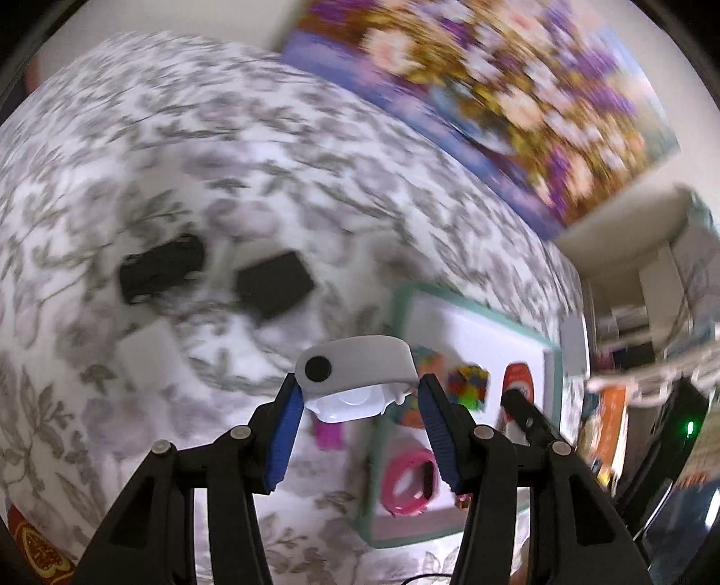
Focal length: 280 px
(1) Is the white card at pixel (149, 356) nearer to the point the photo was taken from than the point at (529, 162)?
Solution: yes
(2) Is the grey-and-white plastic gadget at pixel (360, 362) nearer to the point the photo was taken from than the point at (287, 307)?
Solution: yes
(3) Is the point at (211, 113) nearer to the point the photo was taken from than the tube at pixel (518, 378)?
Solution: no
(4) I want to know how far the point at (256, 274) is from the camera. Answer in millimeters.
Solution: Somewhere near 177 mm.
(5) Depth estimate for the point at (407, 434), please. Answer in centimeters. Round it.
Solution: 22 cm or so.
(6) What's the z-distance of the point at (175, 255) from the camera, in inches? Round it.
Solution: 6 in, roughly.
